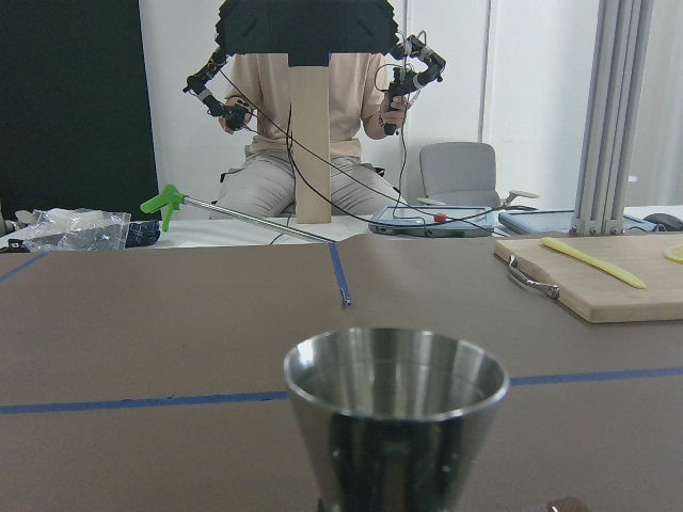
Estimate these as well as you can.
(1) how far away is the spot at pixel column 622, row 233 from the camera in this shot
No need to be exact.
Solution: The spot at pixel column 622, row 233 appears at a camera distance of 726 mm.
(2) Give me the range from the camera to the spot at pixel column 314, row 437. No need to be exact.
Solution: From the viewpoint of this photo, the spot at pixel column 314, row 437 is 182 mm away.
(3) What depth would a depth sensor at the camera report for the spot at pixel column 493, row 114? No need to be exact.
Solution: The spot at pixel column 493, row 114 is at a depth of 2633 mm.
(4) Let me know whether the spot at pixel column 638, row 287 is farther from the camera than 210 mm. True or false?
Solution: True
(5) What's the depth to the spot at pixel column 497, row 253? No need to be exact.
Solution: From where the picture was taken, the spot at pixel column 497, row 253 is about 646 mm away.
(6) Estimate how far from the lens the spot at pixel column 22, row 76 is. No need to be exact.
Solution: The camera is separated from the spot at pixel column 22, row 76 by 2203 mm.
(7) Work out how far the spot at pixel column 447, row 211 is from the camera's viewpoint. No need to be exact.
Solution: Looking through the camera, the spot at pixel column 447, row 211 is about 1302 mm away.
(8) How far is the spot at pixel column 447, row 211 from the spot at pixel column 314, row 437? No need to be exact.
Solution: In the real scene, the spot at pixel column 447, row 211 and the spot at pixel column 314, row 437 are separated by 1172 mm, point to point.
